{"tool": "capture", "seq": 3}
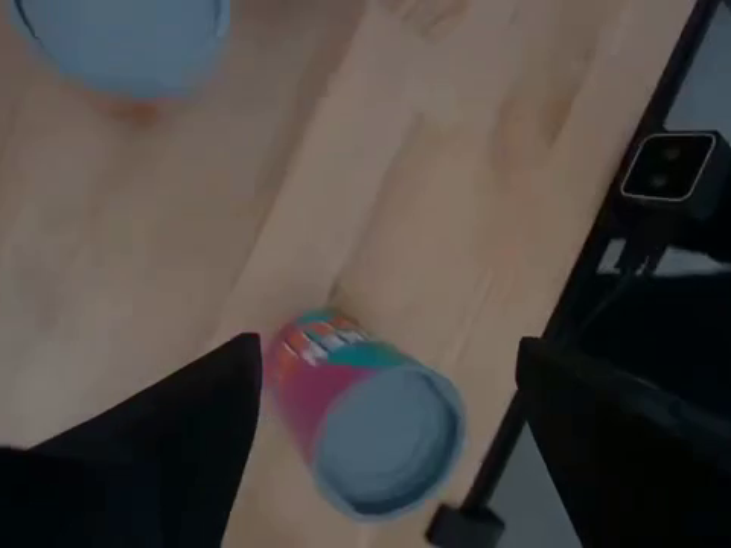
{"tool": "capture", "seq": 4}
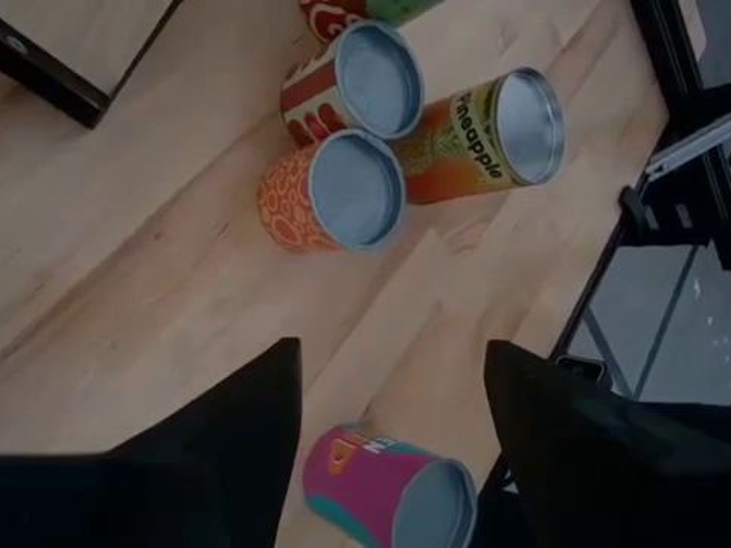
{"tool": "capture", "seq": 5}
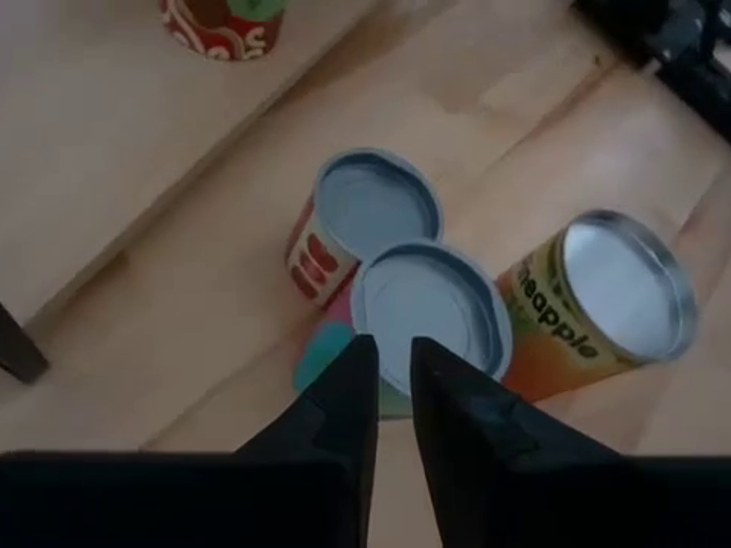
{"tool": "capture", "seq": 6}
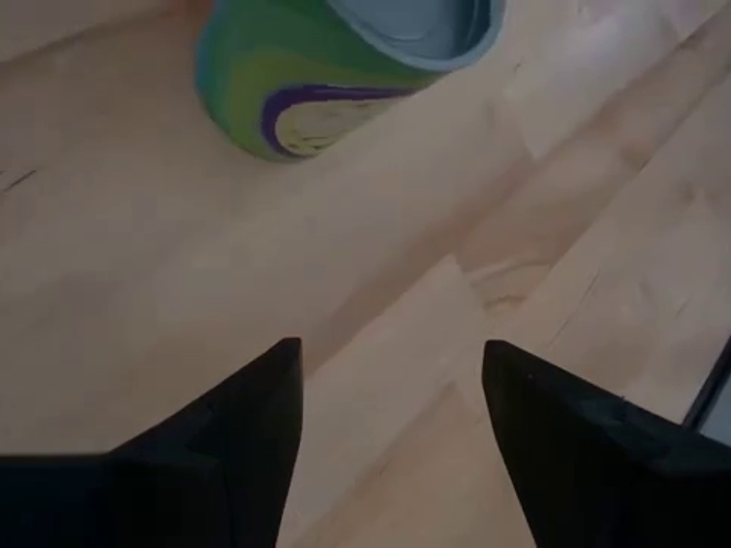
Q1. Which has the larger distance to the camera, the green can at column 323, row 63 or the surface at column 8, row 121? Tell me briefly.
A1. Looks like the surface at column 8, row 121.

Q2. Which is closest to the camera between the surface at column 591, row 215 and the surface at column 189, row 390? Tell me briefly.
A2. The surface at column 189, row 390, it seems.

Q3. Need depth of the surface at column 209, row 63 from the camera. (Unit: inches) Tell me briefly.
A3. Roughly 6.1 inches.

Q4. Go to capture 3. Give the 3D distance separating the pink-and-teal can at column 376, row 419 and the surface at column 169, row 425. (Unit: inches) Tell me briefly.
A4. Approximately 5.1 inches.

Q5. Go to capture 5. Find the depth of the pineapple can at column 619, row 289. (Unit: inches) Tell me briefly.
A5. Somewhere near 7.9 inches.

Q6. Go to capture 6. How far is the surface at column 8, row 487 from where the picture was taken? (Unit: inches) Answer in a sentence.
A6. It's 1.3 inches away.

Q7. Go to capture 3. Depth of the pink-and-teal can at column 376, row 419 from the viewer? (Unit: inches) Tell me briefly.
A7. 7.3 inches from the camera.

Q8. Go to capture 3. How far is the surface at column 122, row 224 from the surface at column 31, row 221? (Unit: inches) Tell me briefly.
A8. About 1.3 inches.

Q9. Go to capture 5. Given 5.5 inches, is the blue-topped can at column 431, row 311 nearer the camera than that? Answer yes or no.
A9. no

